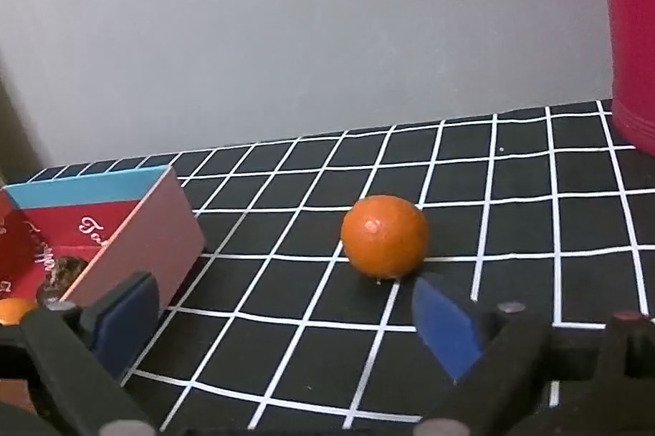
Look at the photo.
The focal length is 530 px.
Q1. Looking at this photo directly, which side of the picture is the box at (117, 245) on, left or right?
A1. left

Q2. Between the box at (117, 245) and the image centre, which has the smaller pixel x-coordinate, the centre or the object?
A2. the object

